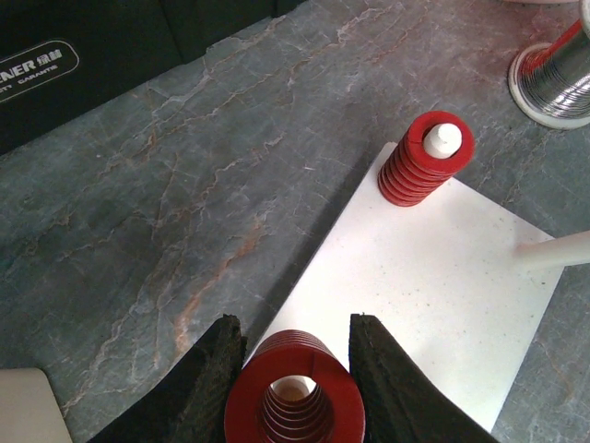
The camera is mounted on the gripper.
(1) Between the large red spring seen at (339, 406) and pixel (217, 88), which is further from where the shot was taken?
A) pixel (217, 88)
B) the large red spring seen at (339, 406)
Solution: A
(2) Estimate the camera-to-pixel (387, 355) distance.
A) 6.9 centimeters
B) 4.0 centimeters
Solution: A
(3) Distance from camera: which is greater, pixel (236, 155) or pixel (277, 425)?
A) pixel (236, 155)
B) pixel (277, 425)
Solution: A
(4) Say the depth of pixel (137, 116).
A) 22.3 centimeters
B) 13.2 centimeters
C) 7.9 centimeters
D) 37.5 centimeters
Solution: A
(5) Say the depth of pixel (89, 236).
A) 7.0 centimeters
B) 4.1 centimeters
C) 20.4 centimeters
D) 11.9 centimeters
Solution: C
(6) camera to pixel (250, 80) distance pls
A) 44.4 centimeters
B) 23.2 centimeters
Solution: B
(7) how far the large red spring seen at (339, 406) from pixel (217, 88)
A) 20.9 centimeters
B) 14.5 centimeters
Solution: A
